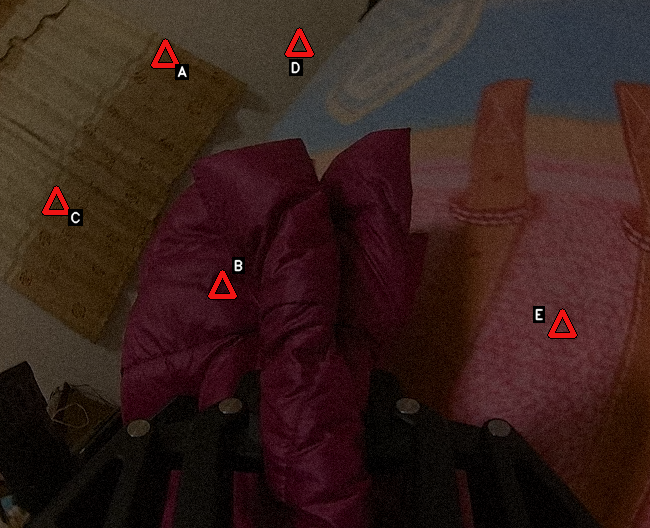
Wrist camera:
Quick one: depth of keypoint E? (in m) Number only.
0.098
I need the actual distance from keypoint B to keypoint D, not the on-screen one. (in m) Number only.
1.859
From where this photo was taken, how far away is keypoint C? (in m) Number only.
0.957
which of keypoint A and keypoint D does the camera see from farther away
keypoint D
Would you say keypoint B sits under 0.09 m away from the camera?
No.
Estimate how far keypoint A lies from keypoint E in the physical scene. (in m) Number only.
1.658
